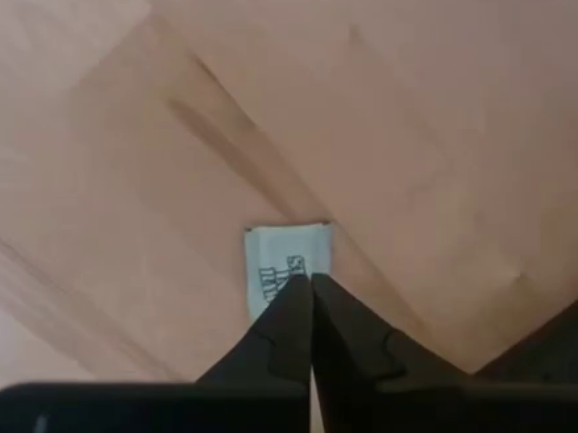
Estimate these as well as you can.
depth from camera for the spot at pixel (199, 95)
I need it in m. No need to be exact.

About 0.15 m

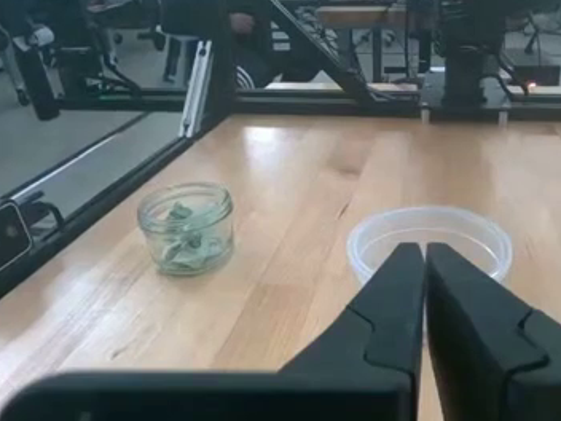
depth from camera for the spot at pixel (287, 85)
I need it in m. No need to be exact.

About 0.82 m

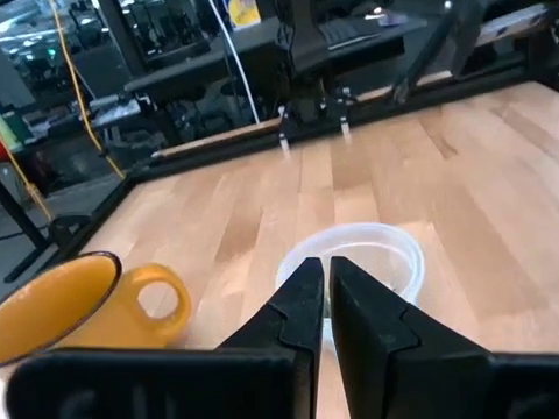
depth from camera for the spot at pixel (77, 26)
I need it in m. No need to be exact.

About 2.95 m

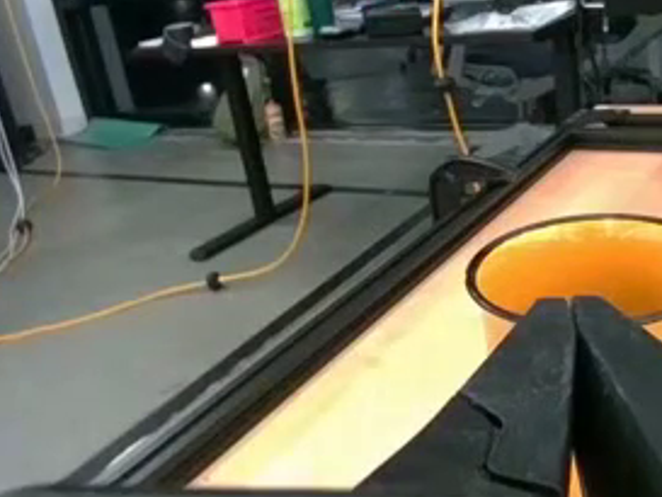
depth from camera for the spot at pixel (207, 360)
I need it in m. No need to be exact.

About 2.43 m

